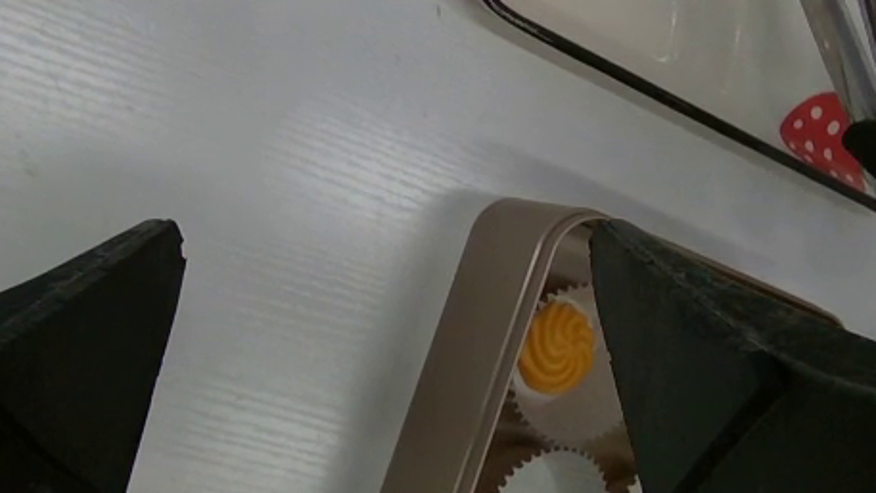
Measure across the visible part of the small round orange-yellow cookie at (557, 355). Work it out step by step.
Actual size ≈ 4.1 cm
Opposite edges: (544, 394), (575, 307)
Size in pixels = √((575 - 544)² + (394 - 307)²) = 92 px
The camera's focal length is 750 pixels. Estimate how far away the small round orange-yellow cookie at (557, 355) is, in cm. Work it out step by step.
Depth = focal length × actual size / size in pixels = 750 × 4.1 / 92 = 33.4 cm
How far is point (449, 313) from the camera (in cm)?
32.1
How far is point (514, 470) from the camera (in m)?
0.308
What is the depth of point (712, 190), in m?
0.389
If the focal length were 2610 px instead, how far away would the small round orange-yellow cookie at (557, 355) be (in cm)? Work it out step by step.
Depth = focal length × actual size / size in pixels = 2610 × 4.1 / 92 = 116.3 cm
